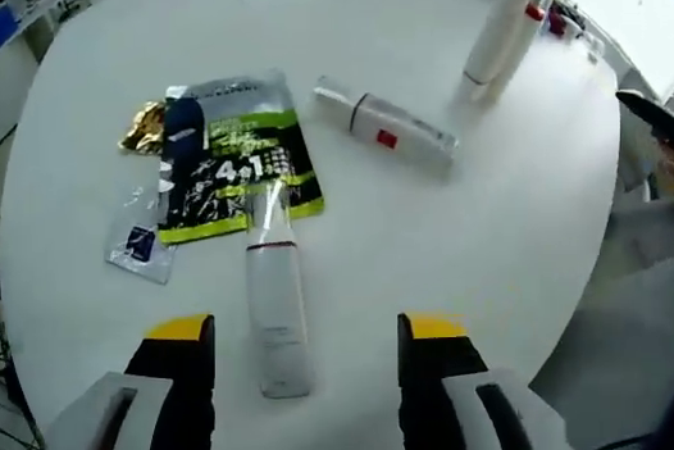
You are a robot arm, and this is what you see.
Input: Jaw opening for the white bottle located at (273, 260)? Answer in a sentence.
Output: A gripper closing on the white bottle located at (273, 260) needs an opening of about 28 millimetres.
Input: Quick one: depth of the gold wrapper? Answer in a sentence.
Output: Seen from the camera, the gold wrapper lies at a depth of 211 millimetres.
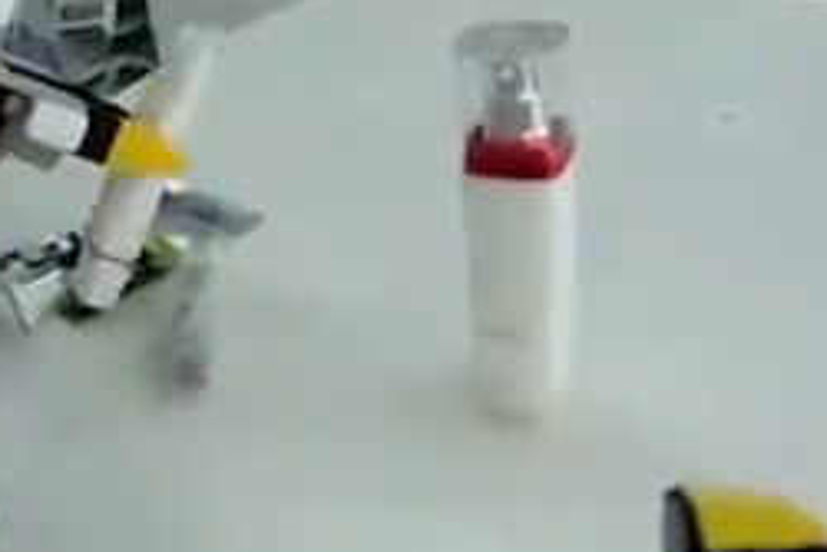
Input: Jaw opening for the bottle located at (517, 130)? Answer in a sentence.
Output: A gripper closing on the bottle located at (517, 130) needs an opening of about 41 millimetres.
Input: Quick one: depth of the white tube located at (127, 203)? Answer in a sentence.
Output: Seen from the camera, the white tube located at (127, 203) lies at a depth of 387 millimetres.
